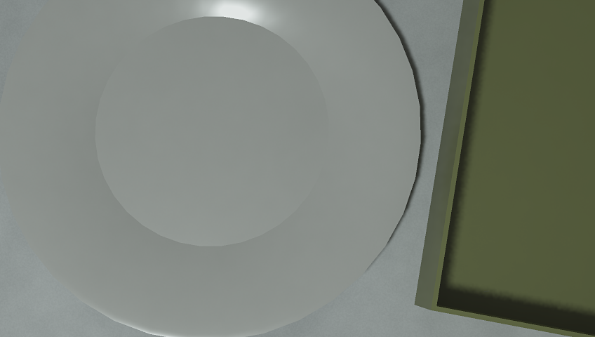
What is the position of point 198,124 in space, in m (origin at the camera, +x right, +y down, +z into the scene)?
(-0.048, -0.021, 0.345)

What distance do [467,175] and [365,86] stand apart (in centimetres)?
6.5

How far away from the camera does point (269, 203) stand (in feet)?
1.12

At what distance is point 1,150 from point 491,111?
0.774ft

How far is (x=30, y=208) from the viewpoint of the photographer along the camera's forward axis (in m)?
0.33

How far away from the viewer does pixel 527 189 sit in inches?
13.48

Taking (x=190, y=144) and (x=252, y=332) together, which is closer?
(x=252, y=332)

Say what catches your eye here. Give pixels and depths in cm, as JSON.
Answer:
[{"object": "plate", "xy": [208, 155], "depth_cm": 34.3}]

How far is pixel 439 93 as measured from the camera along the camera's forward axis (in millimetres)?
352

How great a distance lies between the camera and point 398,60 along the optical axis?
33.9 centimetres

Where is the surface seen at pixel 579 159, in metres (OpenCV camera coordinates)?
(0.137, -0.005, 0.344)

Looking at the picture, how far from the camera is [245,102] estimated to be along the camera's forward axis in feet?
1.14

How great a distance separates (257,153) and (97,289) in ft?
0.32

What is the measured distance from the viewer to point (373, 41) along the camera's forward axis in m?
0.34

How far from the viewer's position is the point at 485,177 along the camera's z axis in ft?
1.13

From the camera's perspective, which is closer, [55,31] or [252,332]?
[252,332]

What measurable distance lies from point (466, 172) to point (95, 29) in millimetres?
193
